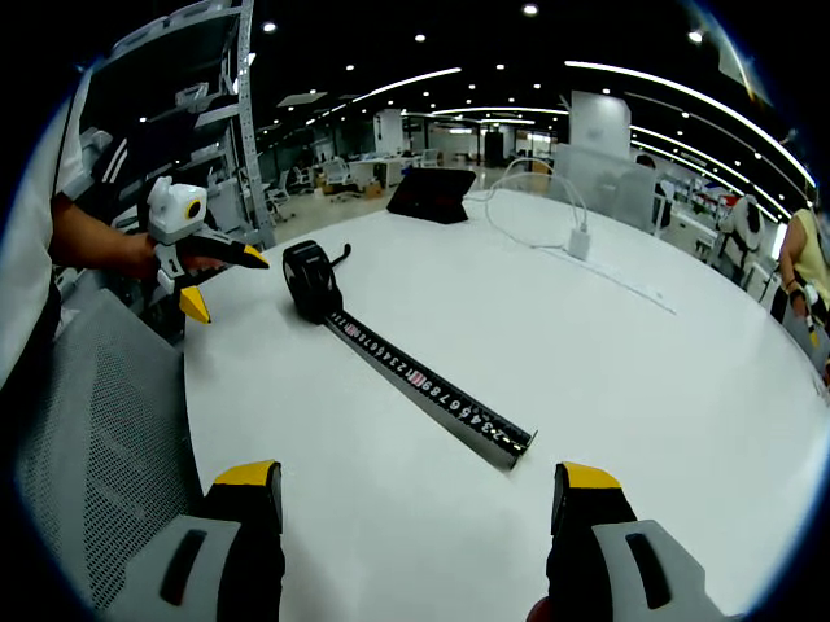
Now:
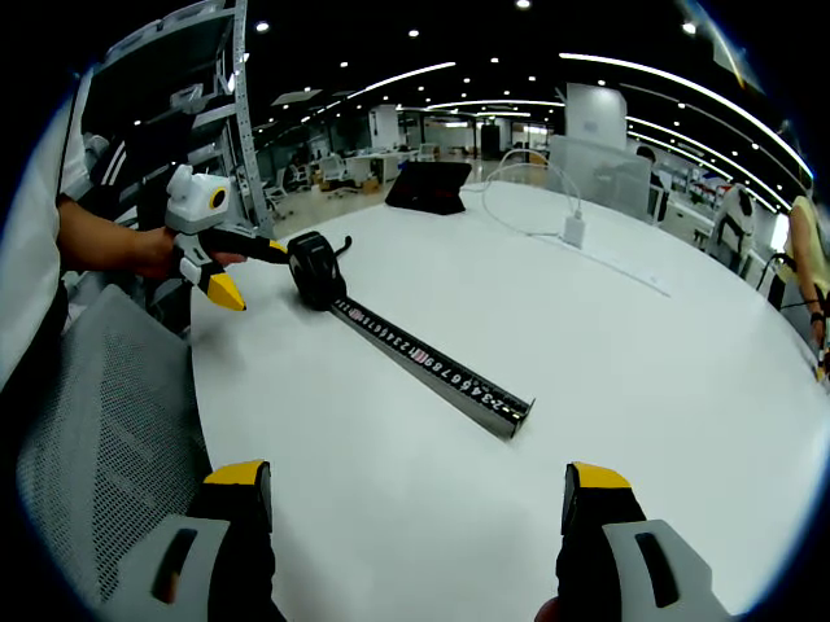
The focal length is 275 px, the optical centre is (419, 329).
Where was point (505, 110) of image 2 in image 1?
[509, 118]
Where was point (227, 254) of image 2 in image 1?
[221, 261]
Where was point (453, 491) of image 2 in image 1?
[448, 523]
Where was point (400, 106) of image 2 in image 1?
[404, 111]
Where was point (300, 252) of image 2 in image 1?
[295, 261]
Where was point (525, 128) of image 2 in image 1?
[529, 136]
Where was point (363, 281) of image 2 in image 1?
[361, 293]
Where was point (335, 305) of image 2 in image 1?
[330, 318]
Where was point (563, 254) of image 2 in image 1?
[566, 267]
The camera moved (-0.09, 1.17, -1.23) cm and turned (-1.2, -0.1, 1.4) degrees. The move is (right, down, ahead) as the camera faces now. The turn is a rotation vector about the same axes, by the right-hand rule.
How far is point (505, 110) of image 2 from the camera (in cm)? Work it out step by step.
In image 1: (509, 118)
Lens distortion: too large to triangulate
Depth by eye ≈ 434.3 cm
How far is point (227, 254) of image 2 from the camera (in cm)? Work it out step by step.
In image 1: (221, 261)
Lens distortion: too large to triangulate
Depth by eye ≈ 28.5 cm
